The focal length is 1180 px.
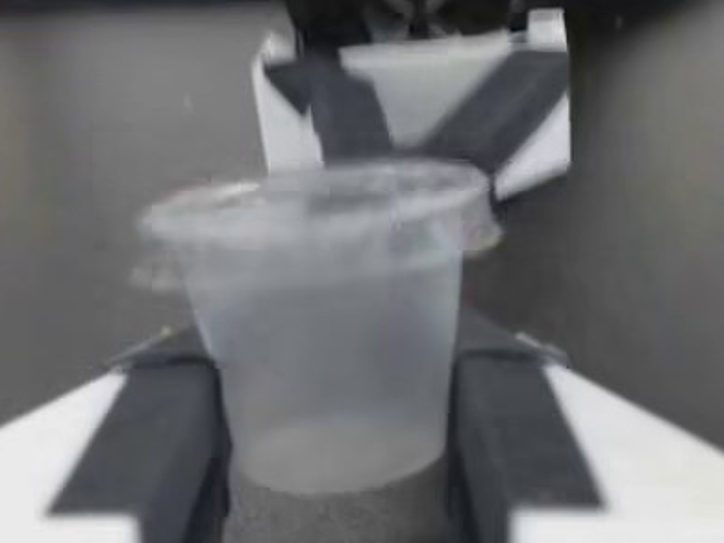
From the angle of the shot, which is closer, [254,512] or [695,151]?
[254,512]

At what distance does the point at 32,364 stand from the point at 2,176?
12.2 centimetres

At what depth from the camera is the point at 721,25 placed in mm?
512

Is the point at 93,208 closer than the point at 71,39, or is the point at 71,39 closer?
the point at 93,208

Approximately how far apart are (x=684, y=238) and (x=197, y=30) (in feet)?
0.854

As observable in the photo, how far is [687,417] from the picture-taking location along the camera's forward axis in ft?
0.947

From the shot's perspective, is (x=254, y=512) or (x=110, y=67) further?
(x=110, y=67)

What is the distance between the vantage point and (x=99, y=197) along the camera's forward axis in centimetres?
40.0

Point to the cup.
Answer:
(330, 312)

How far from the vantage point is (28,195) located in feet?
1.325

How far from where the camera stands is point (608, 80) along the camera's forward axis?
468 mm

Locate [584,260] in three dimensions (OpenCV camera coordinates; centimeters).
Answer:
(6.6, -0.3, 35.4)

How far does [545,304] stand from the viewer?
1.095ft

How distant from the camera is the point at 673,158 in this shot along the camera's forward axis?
40.8 centimetres

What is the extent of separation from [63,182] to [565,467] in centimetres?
35.6

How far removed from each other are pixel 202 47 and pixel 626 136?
191 mm

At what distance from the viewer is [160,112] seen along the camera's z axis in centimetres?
45.8

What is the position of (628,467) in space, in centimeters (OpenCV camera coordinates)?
(1.7, 1.3, 7.6)
